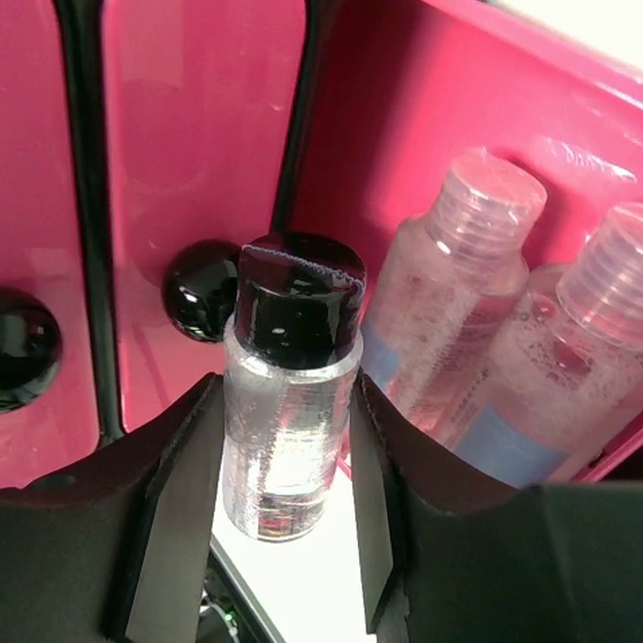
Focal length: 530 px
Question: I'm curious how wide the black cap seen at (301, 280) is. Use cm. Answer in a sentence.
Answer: The real width of the black cap seen at (301, 280) is roughly 2.7 centimeters.

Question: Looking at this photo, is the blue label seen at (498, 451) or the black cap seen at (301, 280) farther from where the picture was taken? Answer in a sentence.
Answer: As for the blue label seen at (498, 451) and the black cap seen at (301, 280), the farther away is the blue label.

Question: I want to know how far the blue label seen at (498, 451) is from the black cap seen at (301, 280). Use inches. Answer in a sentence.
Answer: distance from the blue label seen at (498, 451) to the black cap seen at (301, 280) is roughly 2.8 inches

